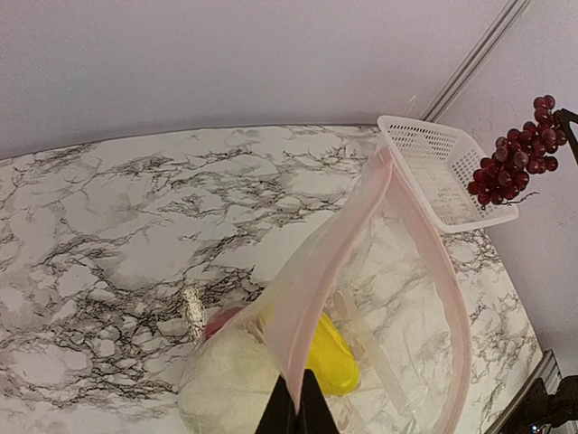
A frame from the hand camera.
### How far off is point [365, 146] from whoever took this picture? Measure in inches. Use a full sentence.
The camera is separated from point [365, 146] by 25.8in.

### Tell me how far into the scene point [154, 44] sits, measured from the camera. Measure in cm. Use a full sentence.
Point [154, 44] is at a depth of 36.2cm.

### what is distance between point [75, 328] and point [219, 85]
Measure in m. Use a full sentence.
Measured point to point, point [75, 328] and point [219, 85] are 0.431m apart.

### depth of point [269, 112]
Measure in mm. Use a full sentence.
In this image, the depth of point [269, 112] is roughly 582mm.

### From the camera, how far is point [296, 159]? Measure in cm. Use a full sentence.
Point [296, 159] appears at a camera distance of 56.1cm.

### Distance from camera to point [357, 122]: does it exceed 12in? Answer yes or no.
yes

